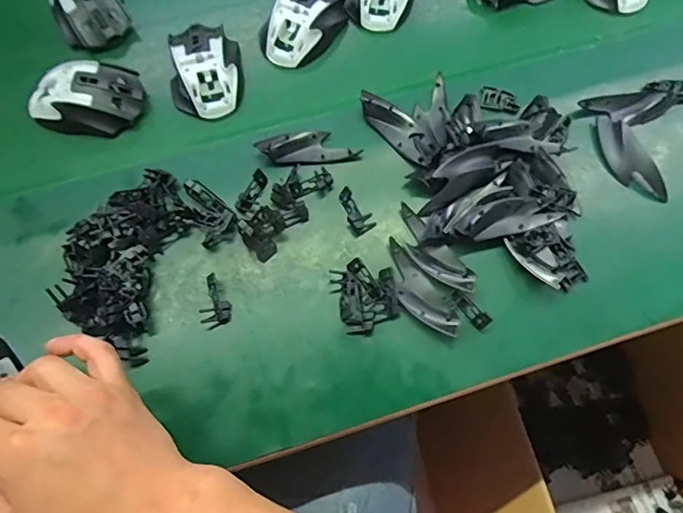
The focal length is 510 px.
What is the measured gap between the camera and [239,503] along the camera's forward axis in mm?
314

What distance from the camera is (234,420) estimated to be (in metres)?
0.428

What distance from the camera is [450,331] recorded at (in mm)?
437

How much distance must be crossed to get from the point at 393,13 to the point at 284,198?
24.8cm

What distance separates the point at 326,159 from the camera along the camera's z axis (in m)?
0.504

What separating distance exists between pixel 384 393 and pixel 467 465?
0.418 metres

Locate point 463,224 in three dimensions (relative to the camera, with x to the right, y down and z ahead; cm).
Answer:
(11.1, -2.9, 46.5)

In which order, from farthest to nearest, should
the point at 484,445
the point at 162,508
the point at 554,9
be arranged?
the point at 484,445, the point at 554,9, the point at 162,508

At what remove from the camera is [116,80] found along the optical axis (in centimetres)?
51.1

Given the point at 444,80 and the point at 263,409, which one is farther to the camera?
the point at 444,80

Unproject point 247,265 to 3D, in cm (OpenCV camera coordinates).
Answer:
(-8.5, 0.8, 46.7)

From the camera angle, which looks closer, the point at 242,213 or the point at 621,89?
the point at 242,213

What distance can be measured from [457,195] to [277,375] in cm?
23.5

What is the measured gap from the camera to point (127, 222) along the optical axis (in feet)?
1.495

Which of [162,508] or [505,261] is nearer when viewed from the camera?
[162,508]

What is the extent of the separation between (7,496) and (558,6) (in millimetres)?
675

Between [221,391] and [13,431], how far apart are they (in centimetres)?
17.5

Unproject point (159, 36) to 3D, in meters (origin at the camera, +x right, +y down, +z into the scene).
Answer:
(-0.207, -0.250, 0.581)

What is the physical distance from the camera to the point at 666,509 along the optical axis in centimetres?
84.9

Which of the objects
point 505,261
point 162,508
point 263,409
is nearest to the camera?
point 162,508

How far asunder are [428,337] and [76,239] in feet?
1.076

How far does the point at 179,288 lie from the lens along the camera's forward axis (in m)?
0.458

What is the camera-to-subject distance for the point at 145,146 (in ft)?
1.679
